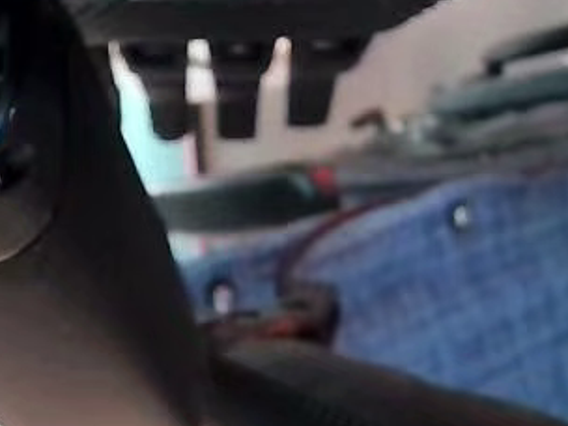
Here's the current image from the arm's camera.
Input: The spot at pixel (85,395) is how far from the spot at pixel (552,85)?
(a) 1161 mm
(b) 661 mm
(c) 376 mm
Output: c
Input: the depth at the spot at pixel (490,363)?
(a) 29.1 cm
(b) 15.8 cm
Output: a
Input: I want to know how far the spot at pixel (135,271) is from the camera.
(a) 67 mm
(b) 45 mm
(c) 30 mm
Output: a
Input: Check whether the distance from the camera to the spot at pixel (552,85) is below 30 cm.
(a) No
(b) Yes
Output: a
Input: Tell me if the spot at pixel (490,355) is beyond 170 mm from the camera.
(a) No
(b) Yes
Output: b
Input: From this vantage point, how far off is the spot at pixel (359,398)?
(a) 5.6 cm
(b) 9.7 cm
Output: b
